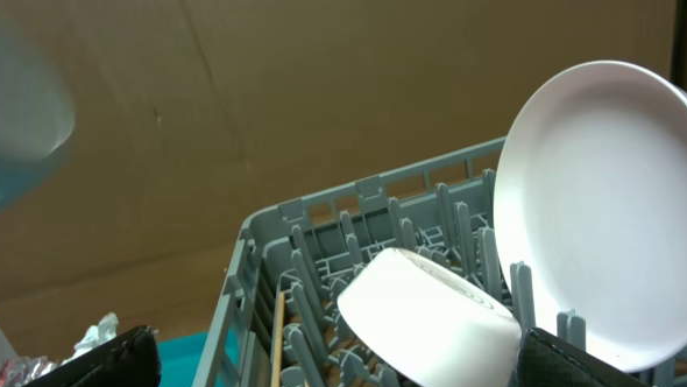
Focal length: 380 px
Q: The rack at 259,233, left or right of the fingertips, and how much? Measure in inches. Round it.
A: left: 4 inches
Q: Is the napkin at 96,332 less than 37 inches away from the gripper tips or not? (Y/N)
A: Y
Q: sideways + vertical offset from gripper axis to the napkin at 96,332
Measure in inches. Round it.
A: left: 10 inches, down: 8 inches
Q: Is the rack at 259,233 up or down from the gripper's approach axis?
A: down
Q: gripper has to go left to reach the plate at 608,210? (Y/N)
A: N
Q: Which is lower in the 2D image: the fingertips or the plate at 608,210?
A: the fingertips
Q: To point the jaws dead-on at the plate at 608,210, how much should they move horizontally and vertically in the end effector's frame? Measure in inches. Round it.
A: right: 7 inches, down: 1 inch
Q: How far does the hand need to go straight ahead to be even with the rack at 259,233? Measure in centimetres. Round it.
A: about 31 centimetres
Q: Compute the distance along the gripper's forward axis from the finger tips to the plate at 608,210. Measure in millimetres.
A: about 145 millimetres
